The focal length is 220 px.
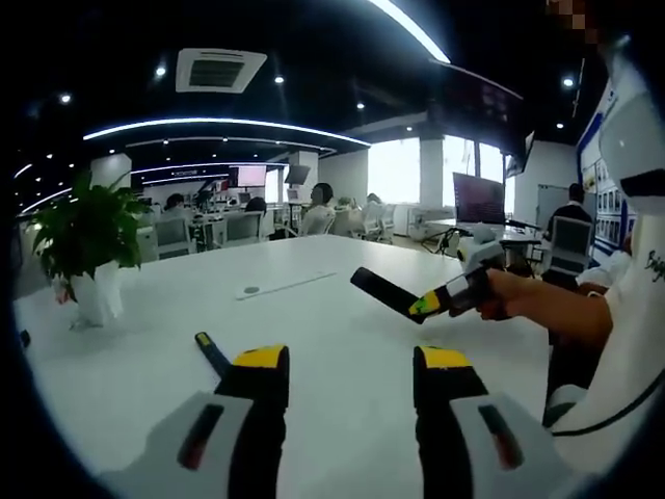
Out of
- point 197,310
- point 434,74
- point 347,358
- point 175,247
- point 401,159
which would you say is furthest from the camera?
point 401,159

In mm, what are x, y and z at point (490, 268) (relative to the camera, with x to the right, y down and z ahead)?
(214, 24, 273)

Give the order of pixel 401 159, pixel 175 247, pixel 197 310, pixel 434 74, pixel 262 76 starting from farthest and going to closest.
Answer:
pixel 401 159 → pixel 262 76 → pixel 175 247 → pixel 434 74 → pixel 197 310

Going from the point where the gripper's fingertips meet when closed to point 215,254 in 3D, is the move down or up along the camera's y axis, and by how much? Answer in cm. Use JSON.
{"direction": "up", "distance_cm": 4.4}

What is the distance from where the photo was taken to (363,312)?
41.2 cm

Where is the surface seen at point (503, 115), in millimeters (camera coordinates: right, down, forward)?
(751, -655, 686)

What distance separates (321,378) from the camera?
0.239 m

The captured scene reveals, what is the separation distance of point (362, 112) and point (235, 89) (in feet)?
8.544

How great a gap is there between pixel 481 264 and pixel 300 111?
14.404 ft

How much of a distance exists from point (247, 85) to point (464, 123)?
3.216m

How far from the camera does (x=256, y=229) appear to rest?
2158 millimetres

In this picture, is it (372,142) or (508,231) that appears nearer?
(508,231)

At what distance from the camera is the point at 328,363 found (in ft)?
0.885

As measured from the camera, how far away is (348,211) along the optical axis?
4.017 metres

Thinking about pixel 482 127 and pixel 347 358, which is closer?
pixel 347 358

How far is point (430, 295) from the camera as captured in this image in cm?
29.8

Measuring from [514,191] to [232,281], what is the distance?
4.466 m

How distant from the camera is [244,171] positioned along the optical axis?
9.947ft

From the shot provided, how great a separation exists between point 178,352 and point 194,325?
0.086 meters

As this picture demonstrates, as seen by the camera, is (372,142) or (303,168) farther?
(372,142)

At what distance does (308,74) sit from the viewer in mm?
2319

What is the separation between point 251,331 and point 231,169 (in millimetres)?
3385

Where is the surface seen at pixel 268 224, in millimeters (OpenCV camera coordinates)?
(-1931, -708, 5133)

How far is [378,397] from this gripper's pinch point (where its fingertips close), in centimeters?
14.8

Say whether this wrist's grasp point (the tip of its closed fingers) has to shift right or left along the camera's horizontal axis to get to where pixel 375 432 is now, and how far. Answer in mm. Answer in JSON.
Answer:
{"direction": "right", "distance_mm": 31}

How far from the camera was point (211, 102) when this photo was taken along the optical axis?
2.414 m

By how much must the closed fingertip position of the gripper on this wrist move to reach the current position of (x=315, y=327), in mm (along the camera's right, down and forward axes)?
(-51, 78, 232)
